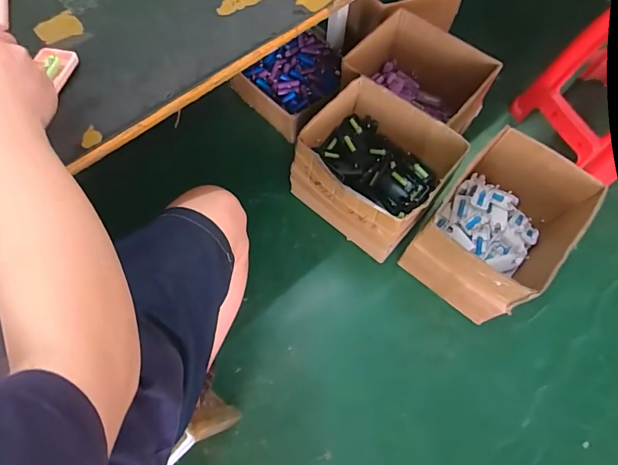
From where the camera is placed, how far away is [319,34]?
1.21 meters

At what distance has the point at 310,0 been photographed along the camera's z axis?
48.5 cm

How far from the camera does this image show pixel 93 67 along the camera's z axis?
43.9 cm

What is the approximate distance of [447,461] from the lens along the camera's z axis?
870 millimetres

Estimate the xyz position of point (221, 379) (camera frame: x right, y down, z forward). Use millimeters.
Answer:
(-205, 342, 928)

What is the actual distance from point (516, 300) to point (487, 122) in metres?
0.72

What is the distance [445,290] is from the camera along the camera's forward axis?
1.02 metres

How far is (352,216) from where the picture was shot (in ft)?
3.15

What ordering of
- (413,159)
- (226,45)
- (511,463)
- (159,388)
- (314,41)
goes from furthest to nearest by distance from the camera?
(314,41) → (413,159) → (511,463) → (226,45) → (159,388)

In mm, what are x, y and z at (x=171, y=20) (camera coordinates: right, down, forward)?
(-166, -256, 473)

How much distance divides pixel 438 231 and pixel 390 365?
1.170 feet

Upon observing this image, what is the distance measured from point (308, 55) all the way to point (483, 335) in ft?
3.00

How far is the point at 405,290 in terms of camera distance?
3.466 feet

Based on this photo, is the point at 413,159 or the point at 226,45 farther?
the point at 413,159

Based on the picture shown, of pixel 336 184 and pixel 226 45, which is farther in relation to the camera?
pixel 336 184

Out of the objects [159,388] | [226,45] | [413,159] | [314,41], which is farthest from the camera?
[314,41]

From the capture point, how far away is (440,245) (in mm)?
887

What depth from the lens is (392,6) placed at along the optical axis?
110.4cm

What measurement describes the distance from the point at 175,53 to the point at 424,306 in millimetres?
842

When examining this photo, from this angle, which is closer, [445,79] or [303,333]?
[303,333]

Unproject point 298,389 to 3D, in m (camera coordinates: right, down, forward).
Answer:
(-0.027, 0.375, 0.955)

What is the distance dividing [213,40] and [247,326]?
0.72 metres

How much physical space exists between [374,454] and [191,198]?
2.313 feet
